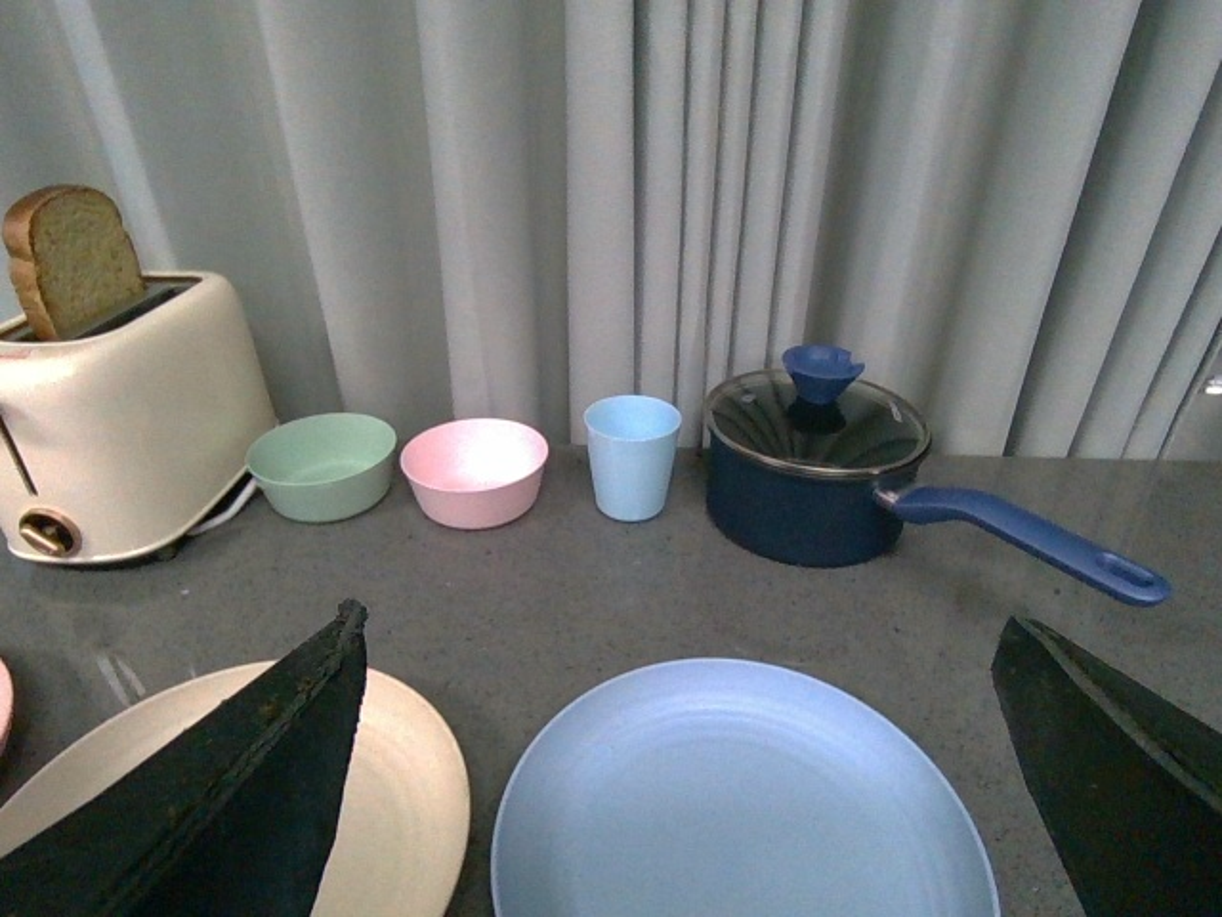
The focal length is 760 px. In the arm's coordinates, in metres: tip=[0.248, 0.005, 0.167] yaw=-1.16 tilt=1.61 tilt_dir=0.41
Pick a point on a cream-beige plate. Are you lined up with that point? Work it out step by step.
Cream-beige plate: at (392, 805)
Going straight down, the gripper lands: below the picture
Error right in the picture ≈ -0.125 m
Error up in the picture ≈ 0.177 m
Picture right, in the arm's axes = (cos(yaw), sin(yaw)) = (cos(-1.16), sin(-1.16)) = (0.399, -0.917)
Picture up, in the arm's axes = (-sin(yaw), cos(yaw)) = (0.917, 0.399)
Move = error right × picture right + error up × picture up = -0.125 × (0.399, -0.917) + 0.177 × (0.917, 0.399) = (0.112, 0.185) m
Target = tip + move = (0.248, 0.005) + (0.112, 0.185) = (0.360, 0.190) m
Length of the move = √(0.112² + 0.185²) = 0.216 m
Lined up (within 0.02 m)? 0.216 ≥ 0.02, so no
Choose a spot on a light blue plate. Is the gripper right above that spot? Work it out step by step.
Light blue plate: at (745, 805)
Going straight down, the gripper lands: below the picture
Error right in the picture ≈ 0.053 m
Error up in the picture ≈ 0.183 m
Picture right, in the arm's axes = (cos(yaw), sin(yaw)) = (cos(-1.16), sin(-1.16)) = (0.399, -0.917)
Picture up, in the arm's axes = (-sin(yaw), cos(yaw)) = (0.917, 0.399)
Move = error right × picture right + error up × picture up = 0.053 × (0.399, -0.917) + 0.183 × (0.917, 0.399) = (0.189, 0.024) m
Target = tip + move = (0.248, 0.005) + (0.189, 0.024) = (0.437, 0.029) m
Length of the move = √(0.189² + 0.024²) = 0.191 m
Lined up (within 0.02 m)? 0.191 ≥ 0.02, so no
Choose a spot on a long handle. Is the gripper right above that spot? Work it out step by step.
Long handle: at (1032, 545)
Going straight down, the gripper lands: below the picture
Error right in the picture ≈ 0.233 m
Error up in the picture ≈ 0.294 m
Picture right, in the arm's axes = (cos(yaw), sin(yaw)) = (cos(-1.16), sin(-1.16)) = (0.399, -0.917)
Picture up, in the arm's axes = (-sin(yaw), cos(yaw)) = (0.917, 0.399)
Move = error right × picture right + error up × picture up = 0.233 × (0.399, -0.917) + 0.294 × (0.917, 0.399) = (0.363, -0.096) m
Target = tip + move = (0.248, 0.005) + (0.363, -0.096) = (0.611, -0.091) m
Length of the move = √(0.363² + (-0.096)²) = 0.375 m
Lined up (within 0.02 m)? 0.375 ≥ 0.02, so no
